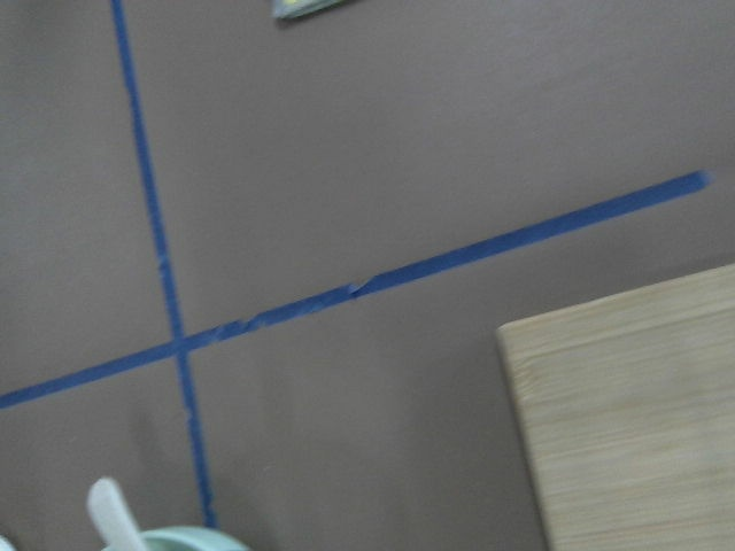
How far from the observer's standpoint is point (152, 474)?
35.4 cm

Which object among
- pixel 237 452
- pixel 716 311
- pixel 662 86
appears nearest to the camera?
pixel 716 311

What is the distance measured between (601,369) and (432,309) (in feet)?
0.310

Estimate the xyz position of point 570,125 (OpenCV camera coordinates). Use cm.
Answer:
(11.3, -8.3, 29.8)

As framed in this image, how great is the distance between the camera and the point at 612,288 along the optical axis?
283 mm

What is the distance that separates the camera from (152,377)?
36.1 cm

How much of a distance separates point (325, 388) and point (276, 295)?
0.220ft

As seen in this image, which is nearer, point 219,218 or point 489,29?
point 489,29

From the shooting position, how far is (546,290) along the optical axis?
0.959 ft

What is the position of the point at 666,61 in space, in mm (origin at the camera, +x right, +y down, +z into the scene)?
(161, -115, 286)

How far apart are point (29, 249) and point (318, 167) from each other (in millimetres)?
241

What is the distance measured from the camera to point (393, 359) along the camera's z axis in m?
0.313

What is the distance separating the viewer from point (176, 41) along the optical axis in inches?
15.09

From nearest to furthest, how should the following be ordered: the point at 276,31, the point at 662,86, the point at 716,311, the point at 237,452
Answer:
the point at 716,311
the point at 662,86
the point at 237,452
the point at 276,31

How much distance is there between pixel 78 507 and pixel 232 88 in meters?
0.310

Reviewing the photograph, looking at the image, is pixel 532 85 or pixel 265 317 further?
pixel 265 317

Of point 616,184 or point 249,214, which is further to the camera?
point 249,214

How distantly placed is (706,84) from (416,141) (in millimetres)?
157

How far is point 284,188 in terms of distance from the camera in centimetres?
34.6

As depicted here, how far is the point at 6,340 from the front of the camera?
15.84 inches

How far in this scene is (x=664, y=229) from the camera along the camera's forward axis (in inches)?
10.97

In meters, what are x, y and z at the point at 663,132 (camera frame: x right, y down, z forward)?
(0.157, -0.076, 0.283)

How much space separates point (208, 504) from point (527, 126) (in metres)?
0.304
